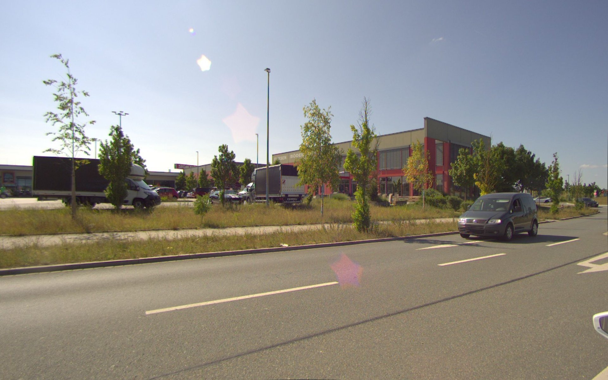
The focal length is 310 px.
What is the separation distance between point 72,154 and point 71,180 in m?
1.05

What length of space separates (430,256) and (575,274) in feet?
9.17

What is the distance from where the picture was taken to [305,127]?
20.1 metres

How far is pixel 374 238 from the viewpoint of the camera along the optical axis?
11305 millimetres

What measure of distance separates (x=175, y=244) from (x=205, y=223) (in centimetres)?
463

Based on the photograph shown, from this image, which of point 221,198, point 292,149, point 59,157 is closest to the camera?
point 59,157

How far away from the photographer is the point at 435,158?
158ft

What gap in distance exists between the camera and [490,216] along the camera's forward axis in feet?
39.4

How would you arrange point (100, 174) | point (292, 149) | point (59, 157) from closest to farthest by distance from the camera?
point (59, 157) → point (100, 174) → point (292, 149)

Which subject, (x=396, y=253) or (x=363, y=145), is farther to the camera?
(x=363, y=145)

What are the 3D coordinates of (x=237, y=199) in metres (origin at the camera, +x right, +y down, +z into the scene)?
(-5.44, 0.54, 24.78)

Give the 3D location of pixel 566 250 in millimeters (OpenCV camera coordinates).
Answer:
(7395, 1577, 8842)

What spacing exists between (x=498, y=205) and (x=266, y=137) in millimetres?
16650

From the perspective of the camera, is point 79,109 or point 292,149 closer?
point 79,109

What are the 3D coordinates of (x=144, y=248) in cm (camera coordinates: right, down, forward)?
(-413, 138, 797)

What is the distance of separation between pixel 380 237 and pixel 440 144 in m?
41.1

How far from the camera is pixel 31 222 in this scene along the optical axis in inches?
457

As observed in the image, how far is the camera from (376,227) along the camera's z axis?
12.8m

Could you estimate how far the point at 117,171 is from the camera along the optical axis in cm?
1899

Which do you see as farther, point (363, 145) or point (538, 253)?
point (363, 145)

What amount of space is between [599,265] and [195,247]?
10.1 m

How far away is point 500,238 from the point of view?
1163 centimetres

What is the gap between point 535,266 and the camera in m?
6.75
